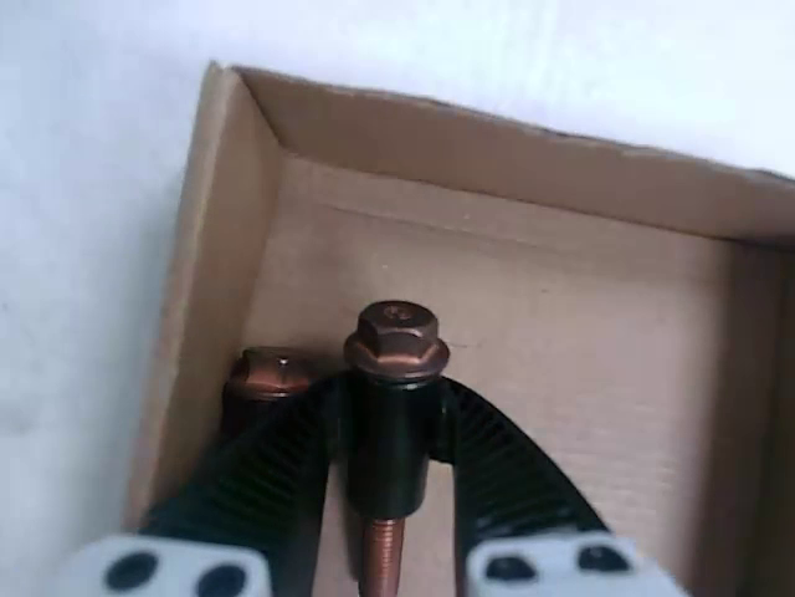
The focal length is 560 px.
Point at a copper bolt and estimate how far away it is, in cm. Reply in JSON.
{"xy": [396, 340], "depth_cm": 11.2}
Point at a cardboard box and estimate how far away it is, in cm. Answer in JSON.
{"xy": [497, 138], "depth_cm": 10.8}
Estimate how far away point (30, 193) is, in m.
0.132
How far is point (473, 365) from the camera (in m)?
0.145
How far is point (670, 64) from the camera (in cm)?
15.1
